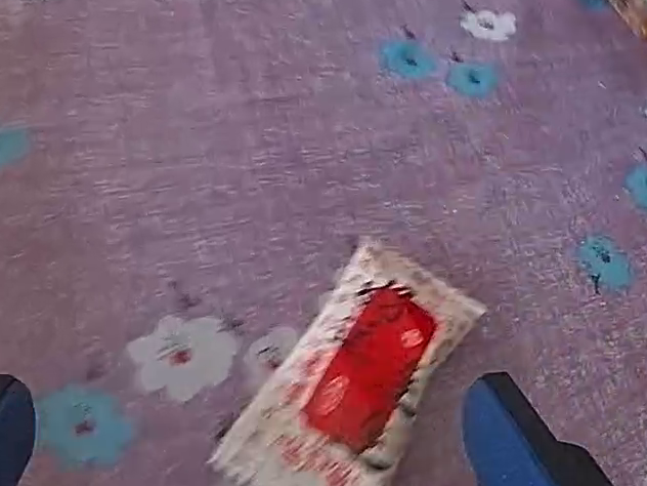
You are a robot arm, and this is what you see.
Operator: Measure the width of the red panel from the image.
Robot: 21 mm
Operator: how far away is the red panel from the camera in this shot
[a] 73 mm
[b] 151 mm
Robot: [b] 151 mm
Operator: In this picture, how far from the camera is the purple floral desk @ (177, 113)?
[a] 93 mm
[b] 43 mm
[c] 424 mm
[d] 198 mm
Robot: [d] 198 mm
